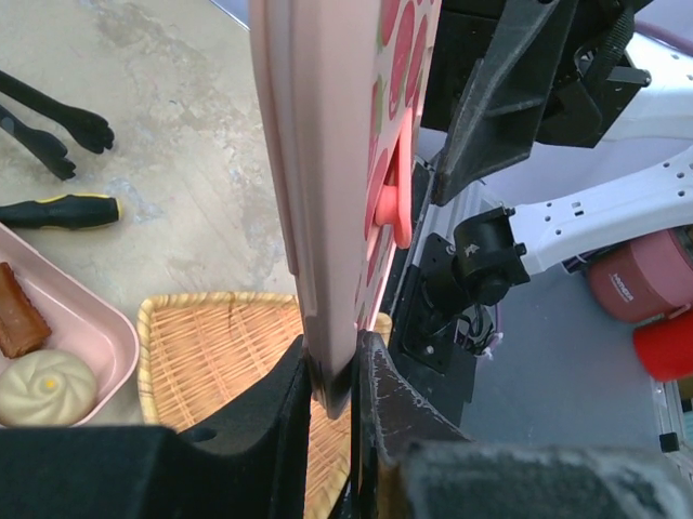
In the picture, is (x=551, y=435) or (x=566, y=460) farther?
(x=551, y=435)

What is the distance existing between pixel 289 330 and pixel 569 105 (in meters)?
0.302

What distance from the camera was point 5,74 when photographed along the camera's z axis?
41.2cm

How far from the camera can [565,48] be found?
0.863 feet

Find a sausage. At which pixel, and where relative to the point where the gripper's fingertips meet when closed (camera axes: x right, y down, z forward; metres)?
[1,308], offset (-0.237, 0.009, 0.180)

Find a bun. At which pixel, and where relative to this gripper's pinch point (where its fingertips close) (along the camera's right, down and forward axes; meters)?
(43, 387), offset (-0.194, 0.058, 0.158)

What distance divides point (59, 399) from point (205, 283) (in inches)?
6.43

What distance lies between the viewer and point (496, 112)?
0.166 meters

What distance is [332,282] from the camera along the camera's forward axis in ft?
0.289

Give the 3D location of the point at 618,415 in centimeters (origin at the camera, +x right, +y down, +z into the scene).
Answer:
(42.2, 24.2, 69.6)

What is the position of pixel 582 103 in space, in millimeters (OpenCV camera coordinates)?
(141, -94, 271)

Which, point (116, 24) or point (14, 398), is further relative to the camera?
point (116, 24)

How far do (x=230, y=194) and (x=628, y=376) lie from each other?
0.711 meters

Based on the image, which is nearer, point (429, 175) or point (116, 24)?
point (116, 24)

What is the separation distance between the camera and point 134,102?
50.5cm

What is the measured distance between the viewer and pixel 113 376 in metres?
0.359

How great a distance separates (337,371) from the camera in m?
0.116

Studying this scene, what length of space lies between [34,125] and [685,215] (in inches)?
23.56

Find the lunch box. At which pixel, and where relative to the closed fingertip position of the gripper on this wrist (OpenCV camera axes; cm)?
(109, 325), offset (-17.9, 2.6, 21.4)

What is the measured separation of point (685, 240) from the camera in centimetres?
69.4
